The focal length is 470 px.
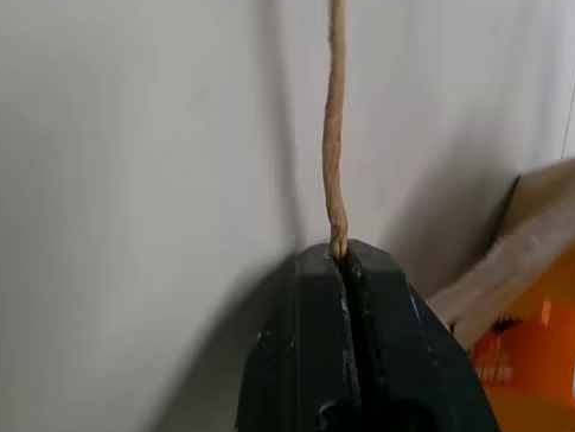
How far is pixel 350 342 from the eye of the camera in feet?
0.214

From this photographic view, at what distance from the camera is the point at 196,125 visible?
7.6 cm

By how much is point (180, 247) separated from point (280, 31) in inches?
1.77

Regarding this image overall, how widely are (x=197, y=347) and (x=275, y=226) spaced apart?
27mm

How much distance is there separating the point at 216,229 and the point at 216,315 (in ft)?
0.049

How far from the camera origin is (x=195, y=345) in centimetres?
7.9

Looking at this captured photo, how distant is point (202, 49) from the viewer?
0.076 metres

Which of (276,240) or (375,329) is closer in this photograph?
(375,329)

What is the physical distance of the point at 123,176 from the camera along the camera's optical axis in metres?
0.067

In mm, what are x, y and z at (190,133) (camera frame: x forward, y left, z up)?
(75, 16, 13)

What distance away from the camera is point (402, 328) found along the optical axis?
0.066 meters

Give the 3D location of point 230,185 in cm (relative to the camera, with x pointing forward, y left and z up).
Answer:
(8.3, 1.0, 0.5)

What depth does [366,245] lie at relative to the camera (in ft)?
0.298

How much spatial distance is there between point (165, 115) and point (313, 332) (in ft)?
0.128

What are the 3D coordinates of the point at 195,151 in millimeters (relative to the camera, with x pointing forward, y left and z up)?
(76, 15, 10)

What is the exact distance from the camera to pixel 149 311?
71mm

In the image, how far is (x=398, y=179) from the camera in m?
0.126

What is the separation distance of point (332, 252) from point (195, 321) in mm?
29
